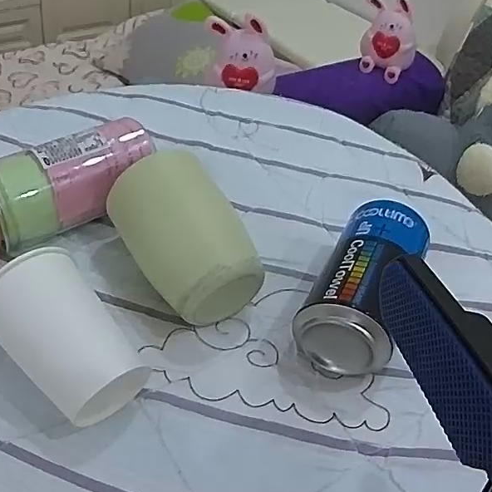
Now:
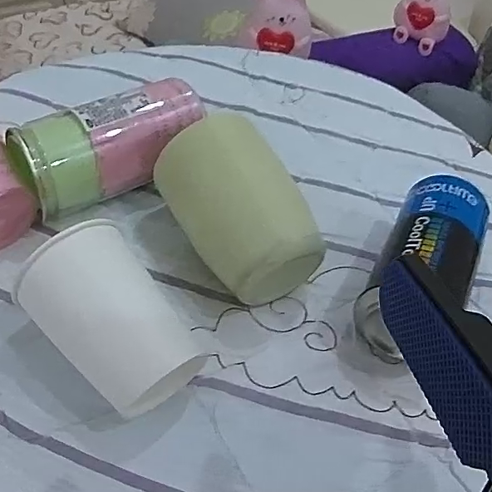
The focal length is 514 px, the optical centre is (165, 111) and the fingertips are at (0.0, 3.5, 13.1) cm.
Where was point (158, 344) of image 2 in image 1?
[102, 359]
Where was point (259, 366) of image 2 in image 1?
[204, 381]
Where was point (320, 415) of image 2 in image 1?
[261, 425]
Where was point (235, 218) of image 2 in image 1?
[178, 245]
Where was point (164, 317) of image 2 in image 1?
[110, 335]
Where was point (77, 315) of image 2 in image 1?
[32, 335]
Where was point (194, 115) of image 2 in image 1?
[143, 152]
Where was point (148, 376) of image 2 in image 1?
[91, 388]
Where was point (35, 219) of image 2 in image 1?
out of view
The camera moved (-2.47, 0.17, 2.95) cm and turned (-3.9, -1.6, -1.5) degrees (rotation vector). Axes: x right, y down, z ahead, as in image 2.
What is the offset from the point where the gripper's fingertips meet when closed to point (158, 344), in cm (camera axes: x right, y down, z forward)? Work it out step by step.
Same point in image 1: (102, 359)
Lens distortion: too large to triangulate
Depth by eye ≈ 21.4 cm
Right of the camera ≈ -0.3 cm
Down from the camera ≈ 10.5 cm
Offset = (right, down, depth) - fingertips = (-0.3, 10.5, 21.4) - (0.0, 3.5, 13.1) = (-0.3, 7.0, 8.3) cm
Is that point where the fingertips would close? no
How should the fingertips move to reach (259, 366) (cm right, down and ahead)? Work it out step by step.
Same point in image 1: (204, 381)
Lens distortion: too large to triangulate
Depth by eye ≈ 25.4 cm
Right of the camera ≈ 5.2 cm
Down from the camera ≈ 14.0 cm
Offset = (right, down, depth) - fingertips = (5.2, 14.0, 25.4) - (0.0, 3.5, 13.1) = (5.2, 10.5, 12.3) cm
Is that point where the fingertips would close? no
